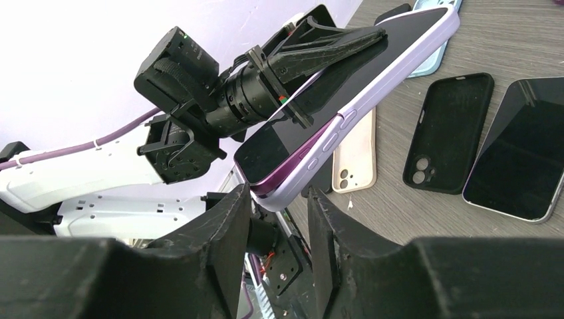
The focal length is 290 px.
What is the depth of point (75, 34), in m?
0.533
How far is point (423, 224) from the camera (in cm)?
33.3
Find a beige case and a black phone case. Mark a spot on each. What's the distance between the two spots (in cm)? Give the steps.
Beige case: at (353, 179), depth: about 43.9 cm
Black phone case: at (445, 142), depth: about 34.6 cm
Difference in the image plane: about 10.2 cm
Depth difference = 43.9 - 34.6 = 9.3 cm
Total distance = sqrt(difference in the image plane^2 + depth difference^2) = sqrt(10.2^2 + 9.3^2) = 13.8 cm
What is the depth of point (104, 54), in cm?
56.4
